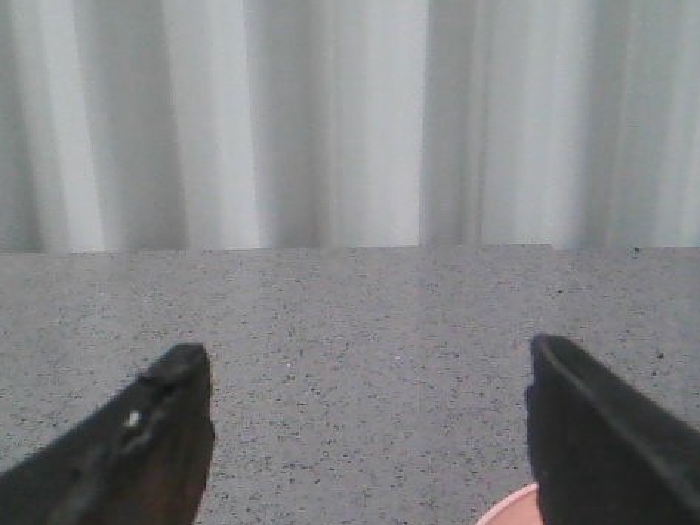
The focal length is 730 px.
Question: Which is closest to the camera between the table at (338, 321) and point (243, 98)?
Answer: The table at (338, 321)

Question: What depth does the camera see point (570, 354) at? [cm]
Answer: 10.7 cm

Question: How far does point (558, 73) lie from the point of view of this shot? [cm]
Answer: 63.6 cm

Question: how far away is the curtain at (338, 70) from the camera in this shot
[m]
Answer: 0.640 m

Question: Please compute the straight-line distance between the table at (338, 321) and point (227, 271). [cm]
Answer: 13.9 cm

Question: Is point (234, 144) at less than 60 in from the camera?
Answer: Yes

